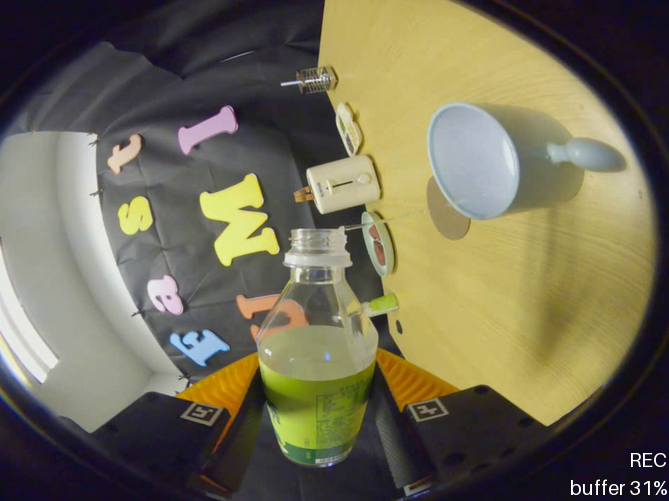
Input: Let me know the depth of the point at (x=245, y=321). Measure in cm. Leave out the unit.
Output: 96.2
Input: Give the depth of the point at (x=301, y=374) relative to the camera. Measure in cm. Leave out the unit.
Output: 8.6
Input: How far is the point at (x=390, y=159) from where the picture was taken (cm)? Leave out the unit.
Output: 47.2
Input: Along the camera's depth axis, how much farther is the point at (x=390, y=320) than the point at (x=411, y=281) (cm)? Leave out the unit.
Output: 30.9
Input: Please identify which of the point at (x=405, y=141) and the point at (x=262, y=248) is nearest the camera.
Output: point at (x=405, y=141)
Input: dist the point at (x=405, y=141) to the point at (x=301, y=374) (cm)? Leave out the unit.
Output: 44.2
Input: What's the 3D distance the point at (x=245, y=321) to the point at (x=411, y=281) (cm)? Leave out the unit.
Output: 78.3
